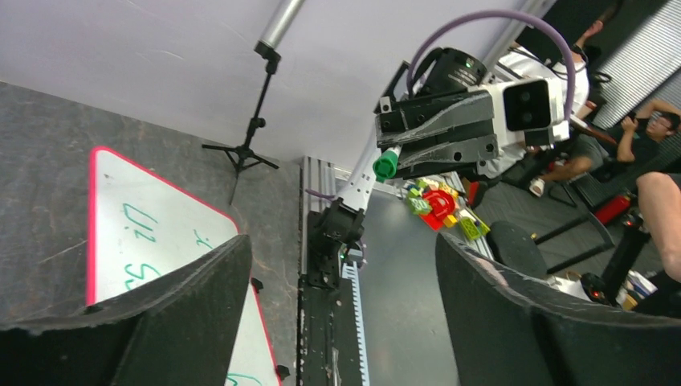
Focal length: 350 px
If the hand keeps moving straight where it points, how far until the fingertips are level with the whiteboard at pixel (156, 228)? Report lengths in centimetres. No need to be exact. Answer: 18 cm
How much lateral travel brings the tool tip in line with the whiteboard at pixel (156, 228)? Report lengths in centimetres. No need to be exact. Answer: Left: 25 cm
